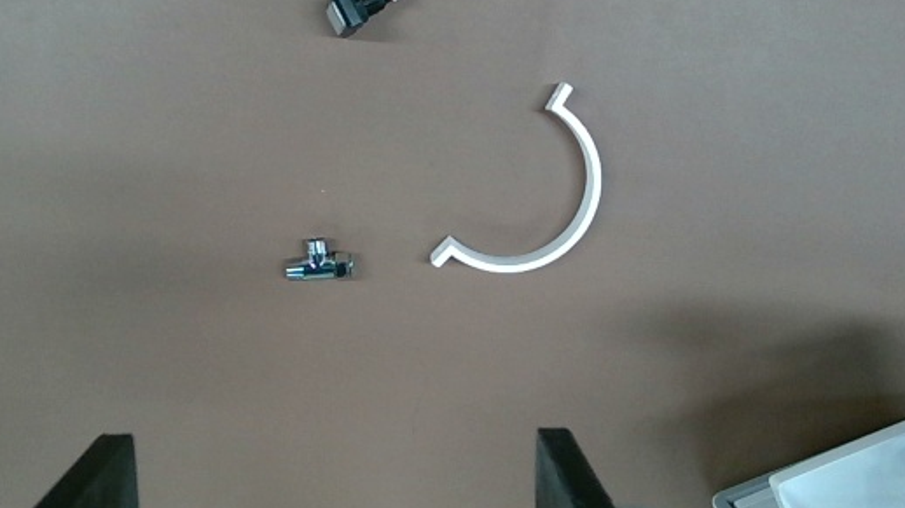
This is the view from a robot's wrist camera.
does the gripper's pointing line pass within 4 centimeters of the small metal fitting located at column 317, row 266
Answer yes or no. No
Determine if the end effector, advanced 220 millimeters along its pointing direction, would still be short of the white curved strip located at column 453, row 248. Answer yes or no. Yes
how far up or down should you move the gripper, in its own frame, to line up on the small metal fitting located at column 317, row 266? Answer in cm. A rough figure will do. You'd move 4 centimeters down.
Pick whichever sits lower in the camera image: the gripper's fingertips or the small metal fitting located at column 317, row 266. In the camera image, the gripper's fingertips appear lower than the small metal fitting located at column 317, row 266.
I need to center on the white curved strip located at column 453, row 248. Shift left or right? Right, judging by the image.
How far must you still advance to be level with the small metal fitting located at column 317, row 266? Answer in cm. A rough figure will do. 43 centimeters in the pointing direction.
